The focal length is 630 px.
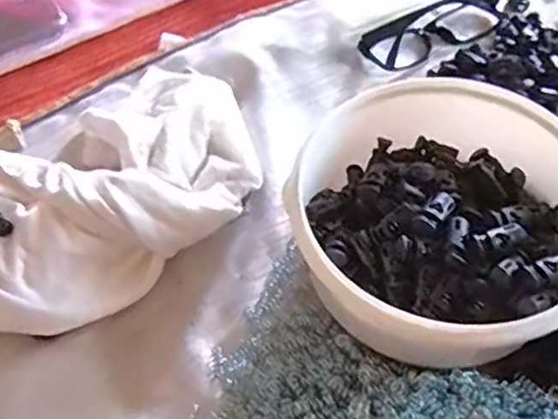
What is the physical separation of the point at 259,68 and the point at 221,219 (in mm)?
156

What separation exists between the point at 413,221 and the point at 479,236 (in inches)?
1.30

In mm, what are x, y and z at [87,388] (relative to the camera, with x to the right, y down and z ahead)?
(-107, 100, 346)

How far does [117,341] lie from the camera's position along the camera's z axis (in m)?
0.365

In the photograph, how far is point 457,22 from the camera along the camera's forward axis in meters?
0.538

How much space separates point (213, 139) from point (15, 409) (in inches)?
7.66

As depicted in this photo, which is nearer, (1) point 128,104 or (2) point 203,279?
(2) point 203,279

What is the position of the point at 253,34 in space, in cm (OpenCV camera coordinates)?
(-2.0, -14.1, 50.7)

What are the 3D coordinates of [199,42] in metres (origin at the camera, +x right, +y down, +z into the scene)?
(-0.065, -0.136, 0.509)

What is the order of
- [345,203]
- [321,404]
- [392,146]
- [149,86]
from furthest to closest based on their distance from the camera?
[149,86] → [392,146] → [345,203] → [321,404]

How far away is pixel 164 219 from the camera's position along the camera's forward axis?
35.5 cm

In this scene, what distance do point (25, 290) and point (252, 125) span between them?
193mm

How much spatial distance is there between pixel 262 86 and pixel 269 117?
2.7 centimetres

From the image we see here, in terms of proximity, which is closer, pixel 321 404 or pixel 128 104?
pixel 321 404

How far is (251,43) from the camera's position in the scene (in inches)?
19.67

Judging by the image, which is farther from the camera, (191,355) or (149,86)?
(149,86)

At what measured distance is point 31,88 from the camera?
0.491 m

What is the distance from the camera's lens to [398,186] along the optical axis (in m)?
0.365

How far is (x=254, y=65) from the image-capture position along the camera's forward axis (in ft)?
1.573

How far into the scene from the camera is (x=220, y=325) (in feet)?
1.229

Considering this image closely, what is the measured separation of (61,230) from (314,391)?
0.167 m

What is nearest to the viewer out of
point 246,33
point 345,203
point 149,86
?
point 345,203

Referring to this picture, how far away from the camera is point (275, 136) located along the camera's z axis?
457 millimetres
